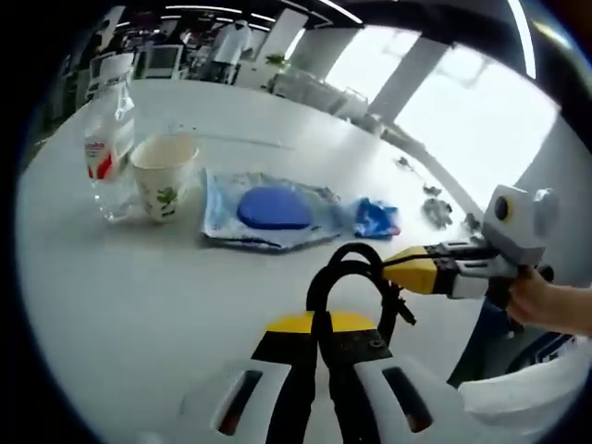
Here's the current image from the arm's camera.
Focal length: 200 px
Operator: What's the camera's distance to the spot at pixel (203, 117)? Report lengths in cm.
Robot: 36.8 centimetres
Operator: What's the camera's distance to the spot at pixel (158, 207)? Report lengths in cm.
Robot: 15.3 centimetres
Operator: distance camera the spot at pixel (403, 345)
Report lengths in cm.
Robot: 21.8 centimetres
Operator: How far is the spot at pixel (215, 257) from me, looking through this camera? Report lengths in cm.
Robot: 18.7 centimetres
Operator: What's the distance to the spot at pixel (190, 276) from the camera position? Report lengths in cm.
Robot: 15.9 centimetres
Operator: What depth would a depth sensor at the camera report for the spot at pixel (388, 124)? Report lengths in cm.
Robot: 233.6 centimetres
